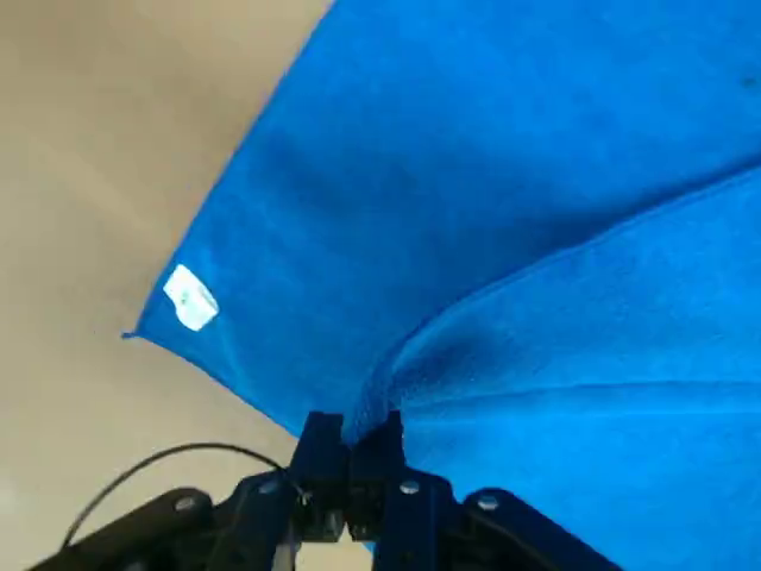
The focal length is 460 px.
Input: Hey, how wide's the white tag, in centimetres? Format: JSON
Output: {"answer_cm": 3.3}
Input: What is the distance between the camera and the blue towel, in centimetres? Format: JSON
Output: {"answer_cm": 21.6}
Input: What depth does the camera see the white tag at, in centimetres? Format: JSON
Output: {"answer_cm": 26.7}
